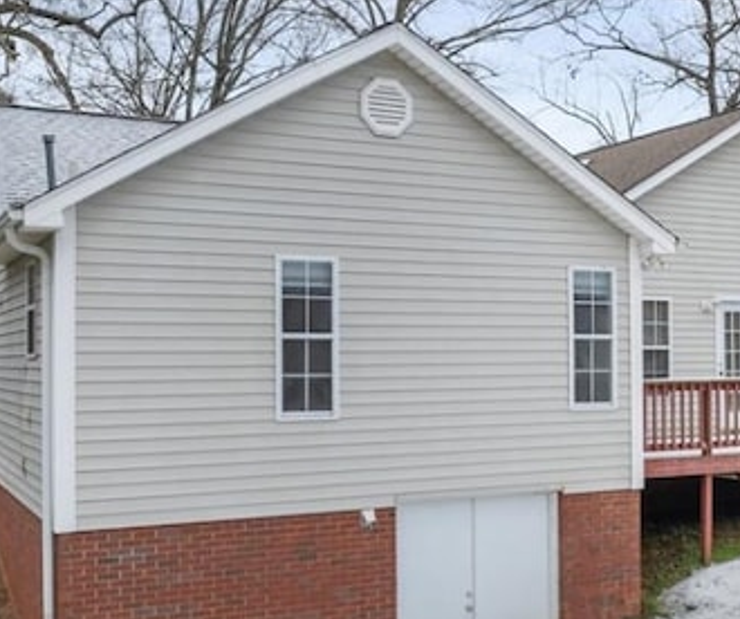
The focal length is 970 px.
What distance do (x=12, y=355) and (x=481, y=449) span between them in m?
5.40

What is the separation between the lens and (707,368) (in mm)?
15386

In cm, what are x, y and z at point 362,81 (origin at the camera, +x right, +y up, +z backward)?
(-6, 238, -1032)

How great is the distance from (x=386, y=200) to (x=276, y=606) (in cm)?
430

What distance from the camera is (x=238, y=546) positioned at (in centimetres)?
958

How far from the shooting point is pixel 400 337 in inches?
405

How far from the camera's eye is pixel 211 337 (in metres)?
9.53

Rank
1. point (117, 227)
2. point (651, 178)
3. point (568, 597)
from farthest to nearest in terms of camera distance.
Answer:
point (651, 178)
point (568, 597)
point (117, 227)

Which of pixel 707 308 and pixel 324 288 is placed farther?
pixel 707 308

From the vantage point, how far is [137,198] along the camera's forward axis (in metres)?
9.37

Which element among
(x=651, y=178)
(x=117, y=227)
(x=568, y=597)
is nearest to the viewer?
(x=117, y=227)

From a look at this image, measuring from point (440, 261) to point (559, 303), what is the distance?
160cm

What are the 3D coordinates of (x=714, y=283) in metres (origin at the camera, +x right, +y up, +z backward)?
(5.64, 0.42, -15.48)

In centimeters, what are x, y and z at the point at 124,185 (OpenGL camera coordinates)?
(-226, 115, -932)

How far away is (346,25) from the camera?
98.9 ft

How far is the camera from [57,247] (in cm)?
906

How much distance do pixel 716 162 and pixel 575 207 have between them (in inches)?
226

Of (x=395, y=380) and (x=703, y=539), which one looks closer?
(x=395, y=380)

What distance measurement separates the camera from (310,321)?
32.6ft

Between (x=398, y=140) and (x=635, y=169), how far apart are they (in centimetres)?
736

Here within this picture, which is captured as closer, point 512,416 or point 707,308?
point 512,416

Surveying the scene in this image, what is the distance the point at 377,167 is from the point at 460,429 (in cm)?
297

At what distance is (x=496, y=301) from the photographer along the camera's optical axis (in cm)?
1077
